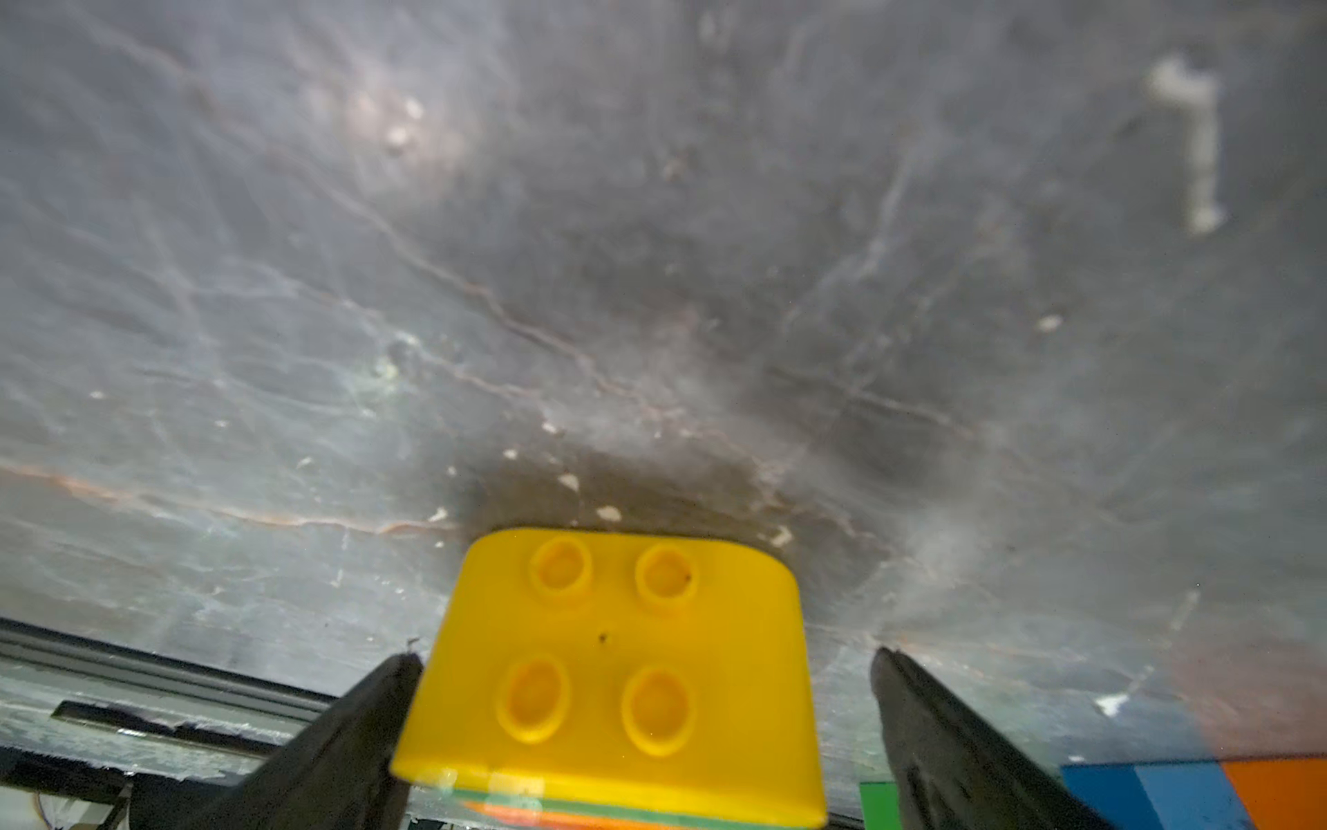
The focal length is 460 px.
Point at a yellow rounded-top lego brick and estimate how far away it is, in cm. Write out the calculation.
Location: (615, 684)
Edge pixels: (429, 660), (809, 687)
Span in the image = sqrt((809 - 429)**2 + (687 - 660)**2) = 381 px
Real span ~ 5.7 cm
Distance from the camera = focal length * real span / span in the image = 460 * 5.7 / 381 = 6.9 cm
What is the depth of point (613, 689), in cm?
6.3
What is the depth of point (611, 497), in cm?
7.1
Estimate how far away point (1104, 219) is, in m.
0.037
